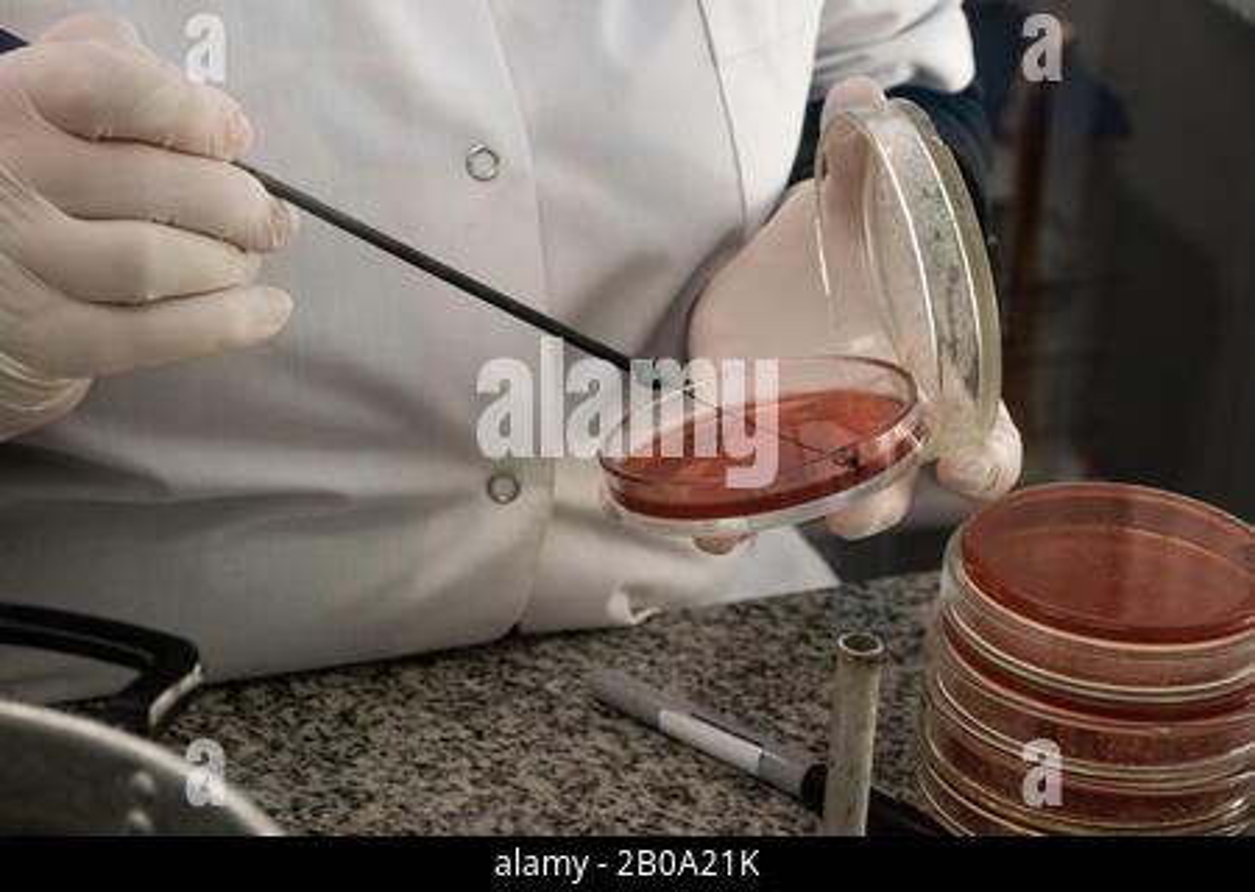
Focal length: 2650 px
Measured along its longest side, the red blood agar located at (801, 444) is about 9 centimeters.
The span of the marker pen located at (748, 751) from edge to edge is 1 centimeter.
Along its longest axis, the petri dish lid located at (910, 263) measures 9 centimeters.
